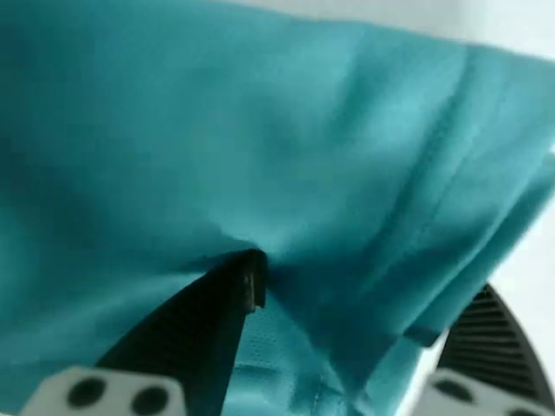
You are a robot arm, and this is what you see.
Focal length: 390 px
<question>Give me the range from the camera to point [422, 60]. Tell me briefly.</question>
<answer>About 9.1 centimetres.</answer>
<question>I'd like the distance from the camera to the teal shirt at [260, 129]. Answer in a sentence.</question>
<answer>The camera is 10.4 centimetres from the teal shirt at [260, 129].</answer>
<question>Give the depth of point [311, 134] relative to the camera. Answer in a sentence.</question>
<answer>I'd estimate 10.4 centimetres.</answer>
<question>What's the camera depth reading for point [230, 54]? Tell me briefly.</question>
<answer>9.4 centimetres or so.</answer>
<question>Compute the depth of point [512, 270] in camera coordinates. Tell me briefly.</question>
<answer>About 12.1 centimetres.</answer>
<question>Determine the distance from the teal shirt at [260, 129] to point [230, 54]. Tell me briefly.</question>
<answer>roughly 2.0 centimetres</answer>
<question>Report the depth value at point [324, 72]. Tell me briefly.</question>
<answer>Estimated at 9.5 centimetres.</answer>
